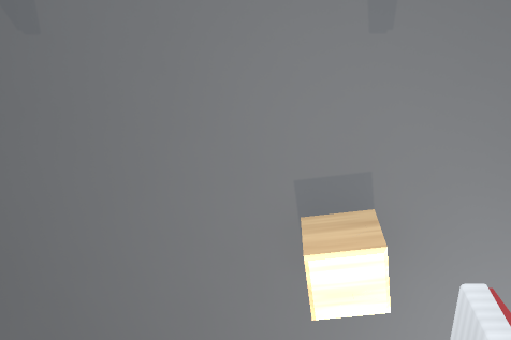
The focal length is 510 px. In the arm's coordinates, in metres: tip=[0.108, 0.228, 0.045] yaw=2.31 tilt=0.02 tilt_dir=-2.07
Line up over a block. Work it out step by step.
Block: at (346, 265)
Where the gripper would land: (245, 156)
Offset right in the image: about 0.037 m
Offset up in the image: about -0.030 m
Image right, in the arm's axes = (cos(yaw), sin(yaw)) = (cos(2.31), sin(2.31)) = (-0.674, 0.739)
Image up, in the arm's axes = (-sin(yaw), cos(yaw)) = (-0.739, -0.674)
Move = offset right * image right + offset up * image up = 0.037 * (-0.674, 0.739) + (-0.030) * (-0.739, -0.674) = (-0.003, 0.048) m
New position = tip + move = (0.108, 0.228) + (-0.003, 0.048) = (0.105, 0.276) m
Length of the move = sqrt((-0.003)^2 + 0.048^2) = 0.048 m
Lined up before moving (within 0.02 m)? 0.048 >= 0.02, so no
